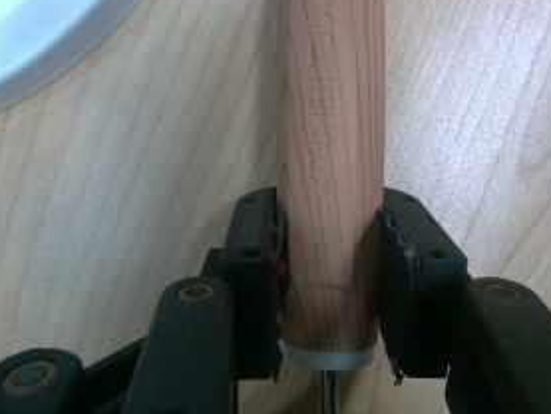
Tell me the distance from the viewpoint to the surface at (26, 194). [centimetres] Around 11.4cm
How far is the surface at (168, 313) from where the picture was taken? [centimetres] Around 6.7cm
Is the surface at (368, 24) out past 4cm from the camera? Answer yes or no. Yes
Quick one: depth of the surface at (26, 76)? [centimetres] Around 10.4cm
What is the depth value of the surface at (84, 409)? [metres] Around 0.062m
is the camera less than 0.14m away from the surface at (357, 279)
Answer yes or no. Yes
